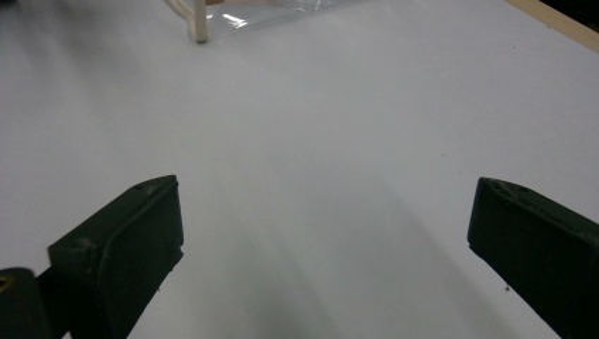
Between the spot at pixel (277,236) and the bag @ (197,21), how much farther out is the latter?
approximately 7.1 centimeters
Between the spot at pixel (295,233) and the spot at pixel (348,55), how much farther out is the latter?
approximately 9.4 centimeters
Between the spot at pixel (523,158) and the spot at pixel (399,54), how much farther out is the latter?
approximately 5.6 centimeters
